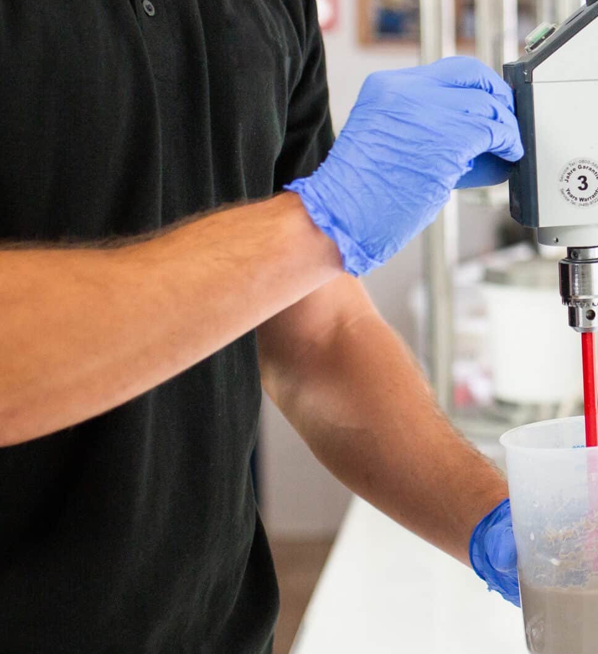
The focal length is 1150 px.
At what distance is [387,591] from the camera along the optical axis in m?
1.89

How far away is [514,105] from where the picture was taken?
2.73 ft

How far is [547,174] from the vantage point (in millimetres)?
803

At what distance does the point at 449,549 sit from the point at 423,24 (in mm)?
1591

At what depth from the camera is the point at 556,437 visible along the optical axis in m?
0.92

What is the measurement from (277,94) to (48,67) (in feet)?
0.96

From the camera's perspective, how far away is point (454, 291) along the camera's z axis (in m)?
3.41

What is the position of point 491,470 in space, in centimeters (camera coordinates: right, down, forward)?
(19, 14, 112)

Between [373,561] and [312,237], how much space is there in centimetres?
134

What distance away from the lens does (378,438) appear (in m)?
1.17

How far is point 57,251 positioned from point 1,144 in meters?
0.16

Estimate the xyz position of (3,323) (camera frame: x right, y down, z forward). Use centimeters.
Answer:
(-18, 0, 72)

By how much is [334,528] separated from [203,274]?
13.4 ft

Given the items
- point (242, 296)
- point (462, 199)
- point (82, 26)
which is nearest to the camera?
point (242, 296)

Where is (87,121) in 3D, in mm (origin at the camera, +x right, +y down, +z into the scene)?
(-165, -160, 897)

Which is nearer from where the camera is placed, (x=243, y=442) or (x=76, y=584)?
(x=76, y=584)

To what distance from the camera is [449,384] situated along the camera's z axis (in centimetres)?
264

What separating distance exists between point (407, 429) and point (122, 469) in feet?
1.11

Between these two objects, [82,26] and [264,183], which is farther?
[264,183]

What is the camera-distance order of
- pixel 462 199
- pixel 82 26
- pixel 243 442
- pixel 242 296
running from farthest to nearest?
pixel 462 199
pixel 243 442
pixel 82 26
pixel 242 296

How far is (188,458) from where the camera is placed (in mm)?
1021

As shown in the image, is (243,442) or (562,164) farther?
(243,442)

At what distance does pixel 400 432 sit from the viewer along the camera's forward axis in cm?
116
